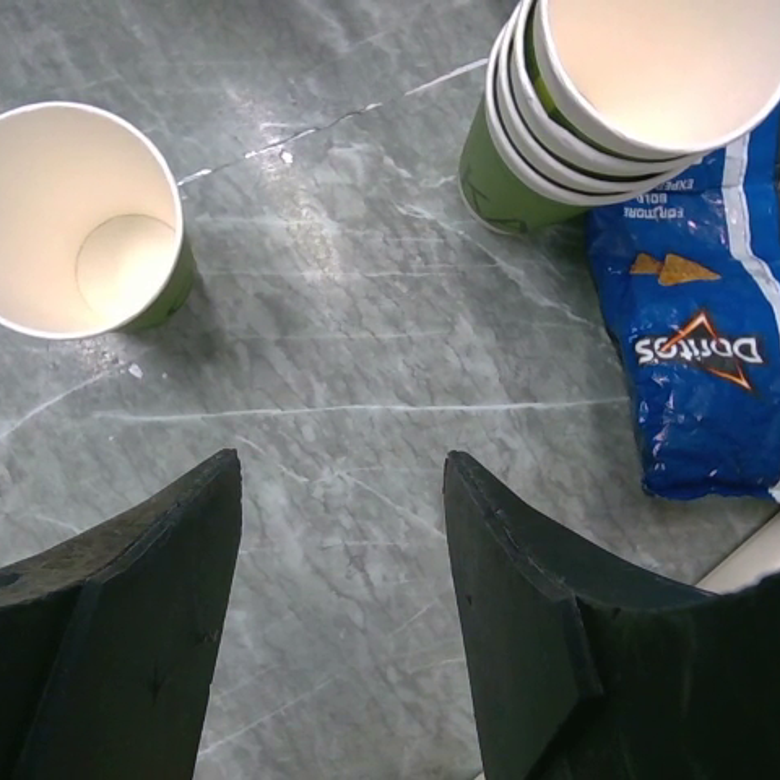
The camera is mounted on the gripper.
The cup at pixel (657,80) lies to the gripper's right.
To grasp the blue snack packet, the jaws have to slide right.
